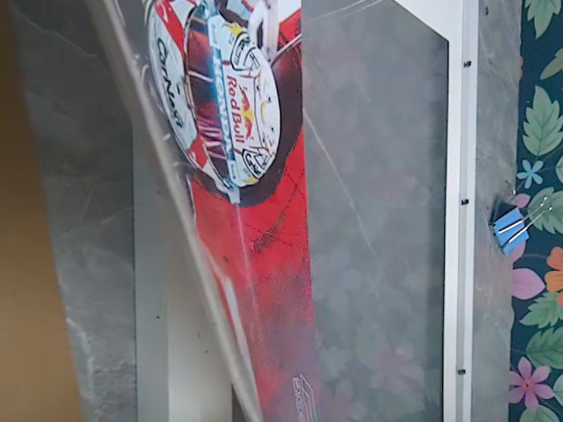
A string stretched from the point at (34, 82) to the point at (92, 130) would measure 2.8 centimetres.
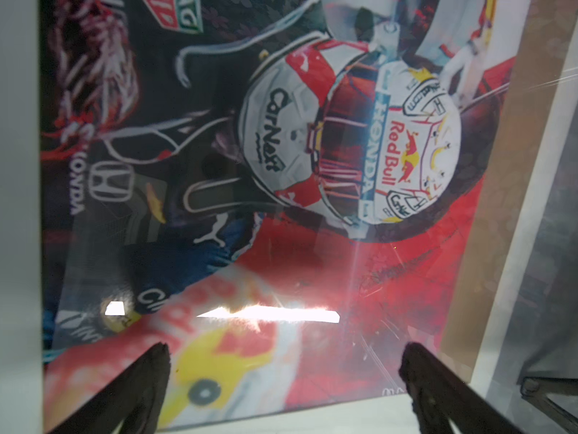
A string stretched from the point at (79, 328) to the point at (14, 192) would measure 5.3 centimetres.
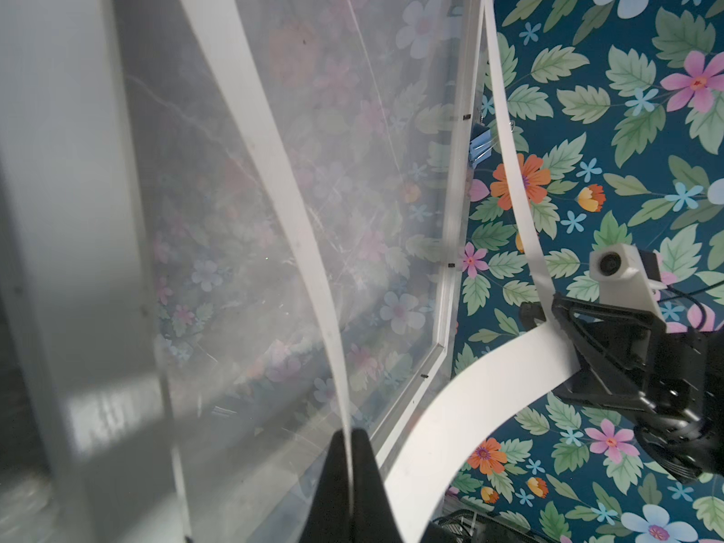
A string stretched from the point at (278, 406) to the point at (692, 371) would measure 28.0 centimetres.
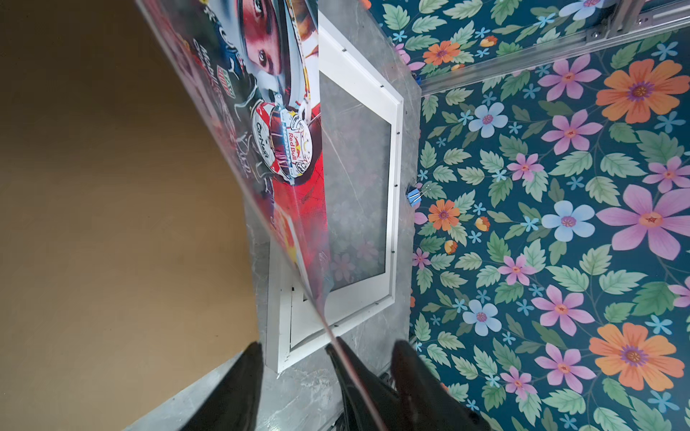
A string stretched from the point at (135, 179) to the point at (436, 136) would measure 75.4 centimetres.
